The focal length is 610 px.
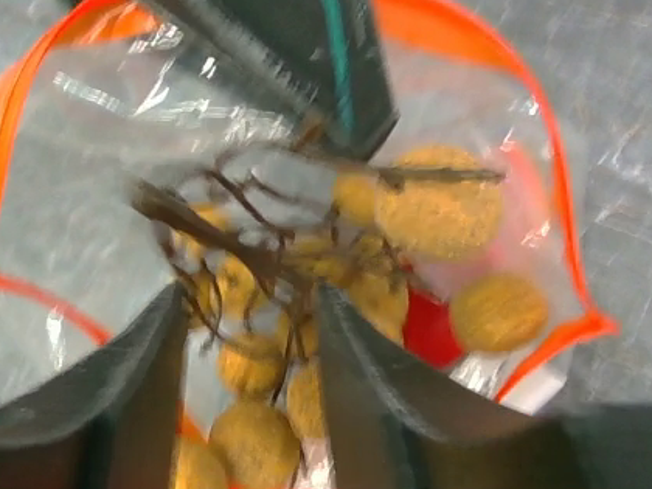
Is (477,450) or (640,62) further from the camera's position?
(640,62)

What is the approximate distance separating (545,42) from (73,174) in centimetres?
28.0

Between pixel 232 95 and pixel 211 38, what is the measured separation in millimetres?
15

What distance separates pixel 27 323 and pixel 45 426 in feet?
0.91

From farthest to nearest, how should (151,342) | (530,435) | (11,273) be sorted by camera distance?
1. (11,273)
2. (151,342)
3. (530,435)

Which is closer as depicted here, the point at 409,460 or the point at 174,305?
the point at 409,460

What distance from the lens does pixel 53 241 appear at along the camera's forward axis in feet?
1.06

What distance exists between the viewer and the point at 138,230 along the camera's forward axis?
32.5 centimetres

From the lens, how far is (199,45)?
0.12m

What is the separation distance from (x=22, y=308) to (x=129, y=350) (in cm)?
25.3

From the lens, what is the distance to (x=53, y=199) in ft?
1.09

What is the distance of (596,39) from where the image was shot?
0.35 m

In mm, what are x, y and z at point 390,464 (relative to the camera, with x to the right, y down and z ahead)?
(7, 23, 67)

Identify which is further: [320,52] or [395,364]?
[320,52]

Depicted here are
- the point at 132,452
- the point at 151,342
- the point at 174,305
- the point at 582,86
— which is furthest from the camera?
the point at 582,86

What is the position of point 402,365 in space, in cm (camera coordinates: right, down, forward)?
(1.2, 1.8, 9.6)

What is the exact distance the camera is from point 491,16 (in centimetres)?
35.9

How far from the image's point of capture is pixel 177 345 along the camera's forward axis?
0.387 ft

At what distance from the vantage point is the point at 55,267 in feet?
1.05

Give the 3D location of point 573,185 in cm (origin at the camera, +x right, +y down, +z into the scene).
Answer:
(12.8, -3.1, 33.0)

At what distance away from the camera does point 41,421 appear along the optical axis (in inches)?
2.69

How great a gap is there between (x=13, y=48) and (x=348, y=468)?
367 mm
